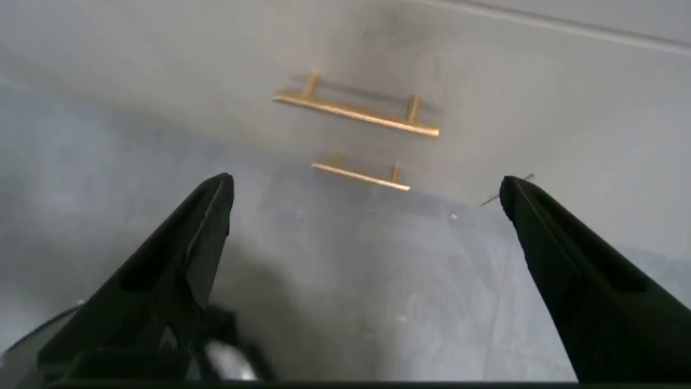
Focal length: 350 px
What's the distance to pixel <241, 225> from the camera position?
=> 717 mm or so.
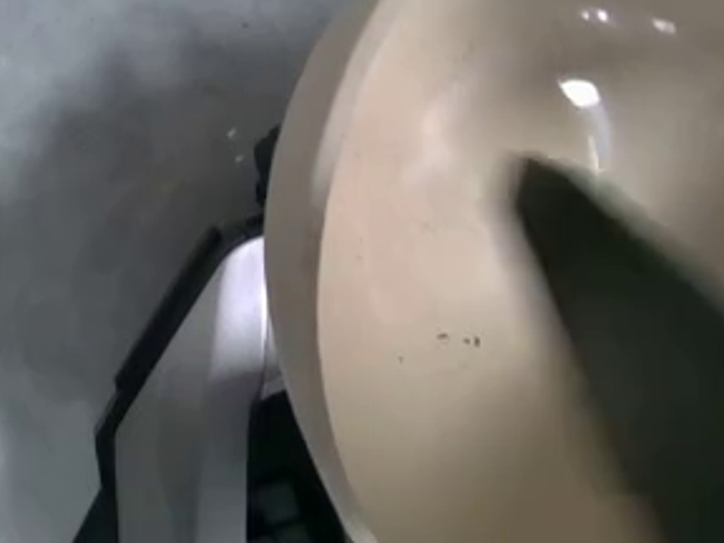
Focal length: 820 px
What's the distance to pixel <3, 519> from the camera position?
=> 698 mm or so.
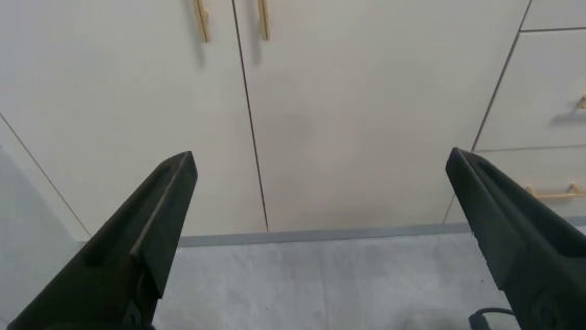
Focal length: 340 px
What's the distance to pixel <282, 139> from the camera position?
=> 582 mm or so.
